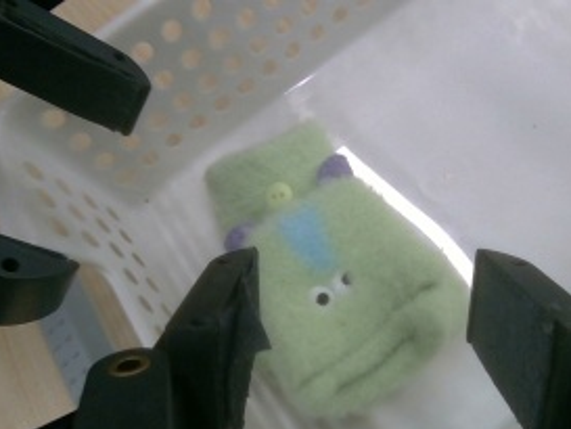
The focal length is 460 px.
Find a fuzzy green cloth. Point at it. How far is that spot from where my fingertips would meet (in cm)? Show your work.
Where the fingertips would meet: at (359, 277), depth ~ 11.2 cm
Fuzzy green cloth: at (362, 287), depth ~ 15.8 cm
Forward = object depth - fingertip depth = 15.8 - 11.2 = 4.6 cm
Right of the fingertips ~ 0.5 cm
Down from the fingertips ~ 0.6 cm
Straight-line distance = sqrt(forward**2 + right**2 + down**2) = sqrt(4.6**2 + 0.5**2 + 0.6**2) = 4.7 cm
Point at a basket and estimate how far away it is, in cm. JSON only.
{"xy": [557, 120], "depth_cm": 21.2}
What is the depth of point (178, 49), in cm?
19.5
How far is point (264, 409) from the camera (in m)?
0.197
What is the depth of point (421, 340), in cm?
14.6
